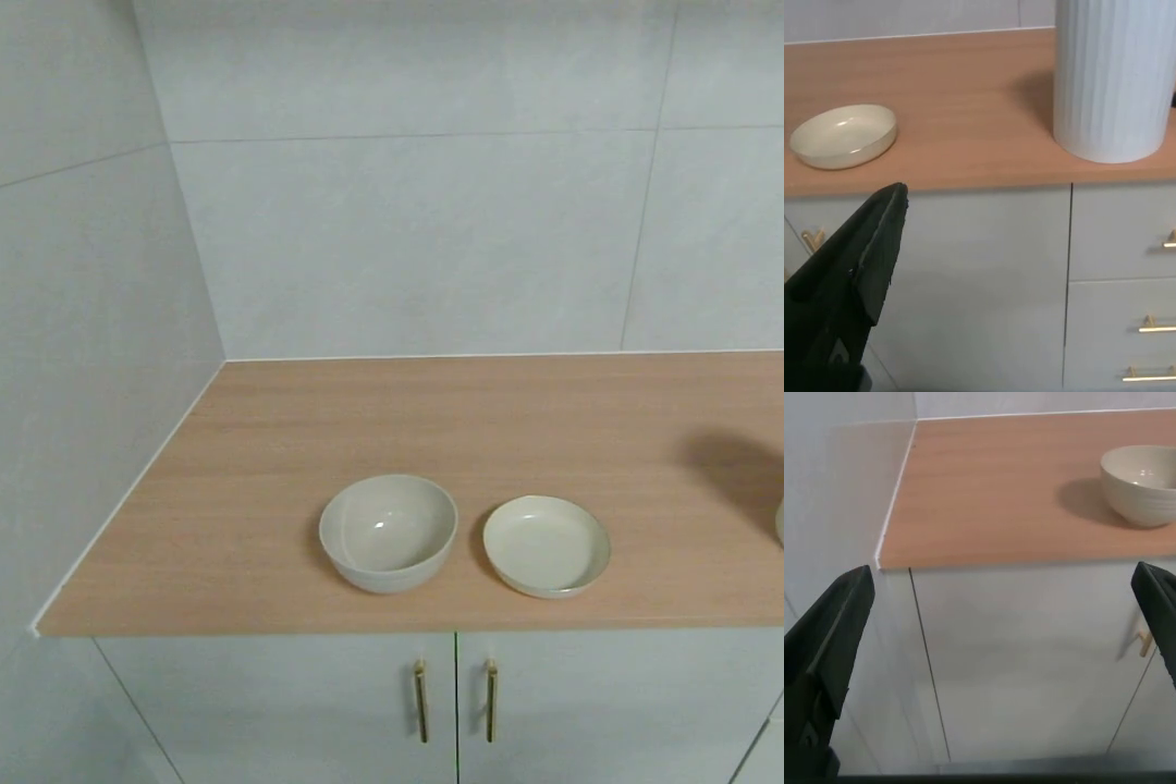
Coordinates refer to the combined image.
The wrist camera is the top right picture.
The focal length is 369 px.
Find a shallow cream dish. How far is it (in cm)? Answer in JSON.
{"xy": [845, 134], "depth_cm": 49.8}
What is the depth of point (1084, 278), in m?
0.577
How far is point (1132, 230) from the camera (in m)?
0.503
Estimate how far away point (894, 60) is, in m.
0.681
